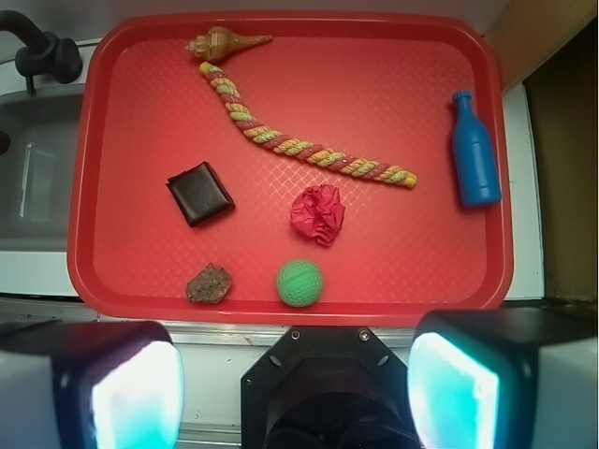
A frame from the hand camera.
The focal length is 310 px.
### Checking: how far is the wrinkly red wad at (319, 214) from my camera right now?
Around 268 mm

### Give me the width of the ball at (299, 283), please.
Around 41 mm

### How wide is the blue bottle at (473, 149) where the fingers would close on it?
Around 34 mm

### What is the distance between the wrinkly red wad at (319, 214) and the shell at (224, 42), measured point to point?
Around 191 mm

### Jaw opening for the grey-brown rock at (208, 283)?
Around 41 mm

### Across, is the wrinkly red wad at (319, 214) bigger than 99 mm?
Nope

### I want to know how far the grey-brown rock at (208, 283) is from the camera.
Around 275 mm

